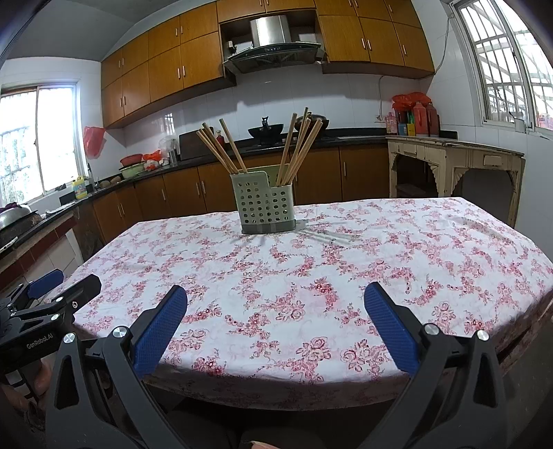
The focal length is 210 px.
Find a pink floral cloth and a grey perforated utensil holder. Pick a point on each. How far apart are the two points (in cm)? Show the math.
Pink floral cloth: pixel (277, 329), depth ~ 23.9 cm
Grey perforated utensil holder: pixel (265, 208), depth ~ 47.6 cm
Gap across the image ~ 16.7 cm
Depth gap = 47.6 - 23.9 = 23.7 cm
Straight-line distance = sqrt(gap across the image**2 + depth gap**2) = sqrt(16.7**2 + 23.7**2) = 29.0 cm
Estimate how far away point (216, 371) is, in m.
0.187
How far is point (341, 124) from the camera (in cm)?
193.3
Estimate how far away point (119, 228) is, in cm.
155.4
